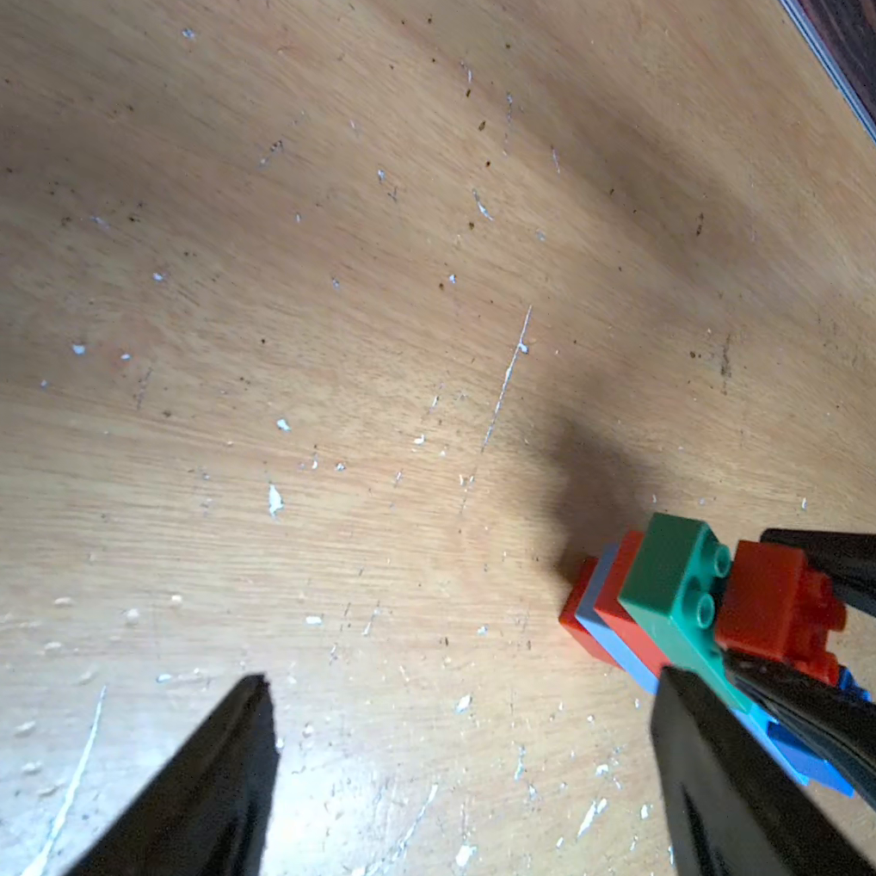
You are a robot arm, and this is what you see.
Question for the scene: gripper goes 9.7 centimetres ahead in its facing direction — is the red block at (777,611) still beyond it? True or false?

false

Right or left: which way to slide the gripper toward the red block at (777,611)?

right

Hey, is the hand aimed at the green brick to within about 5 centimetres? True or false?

false

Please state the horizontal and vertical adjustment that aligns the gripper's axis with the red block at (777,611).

right 9.7 centimetres; down 5.1 centimetres

